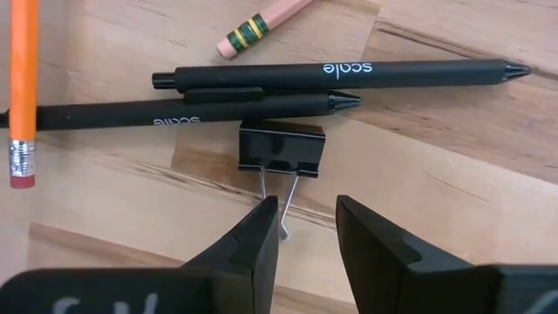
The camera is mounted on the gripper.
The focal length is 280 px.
1. If a gradient fades the image to black at its top edge, which of the pencil near (x=23, y=43) or the binder clip near (x=280, y=145) would be dimmed more?
The pencil.
2. Is a rightward sweep from the image centre the one that risks meeting the pencil near (x=23, y=43)?
No.
3. If this shot were printed on clear film and looked at from the front, would the pencil near (x=23, y=43) appear on the left or right of the binder clip near (x=280, y=145)?
Left.
